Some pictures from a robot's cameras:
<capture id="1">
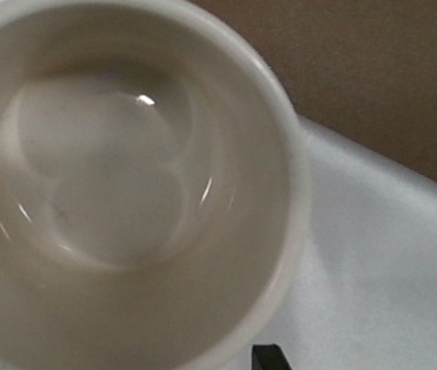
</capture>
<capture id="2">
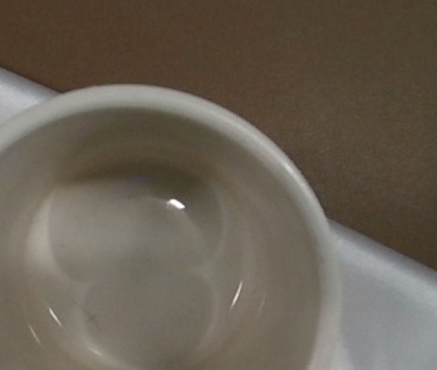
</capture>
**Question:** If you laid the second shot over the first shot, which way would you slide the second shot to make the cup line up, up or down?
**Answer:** up

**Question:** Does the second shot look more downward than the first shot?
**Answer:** no

